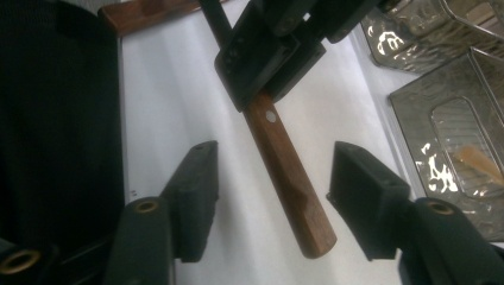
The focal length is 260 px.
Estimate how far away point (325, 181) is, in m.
0.185
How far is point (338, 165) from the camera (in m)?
0.093
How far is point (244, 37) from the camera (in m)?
0.095
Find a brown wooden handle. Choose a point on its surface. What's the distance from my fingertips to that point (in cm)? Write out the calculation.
Where the fingertips would meet: at (272, 157), depth: about 11.2 cm
Brown wooden handle: at (314, 233), depth: about 10.0 cm
Ahead = object depth - fingertip depth = 10.0 - 11.2 = -1.2 cm
Right of the fingertips: about 1.6 cm
Down from the fingertips: about 2.9 cm
Distance = sqrt(ahead^2 + right^2 + down^2) = sqrt((-1.2)^2 + 1.6^2 + 2.9^2) = 3.5 cm
